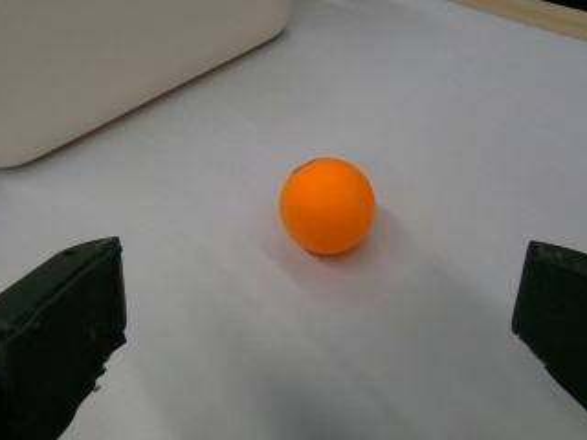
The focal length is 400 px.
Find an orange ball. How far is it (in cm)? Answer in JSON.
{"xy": [329, 198], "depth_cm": 15.4}
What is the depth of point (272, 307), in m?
0.16
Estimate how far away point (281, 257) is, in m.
0.18
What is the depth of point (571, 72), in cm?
24.7
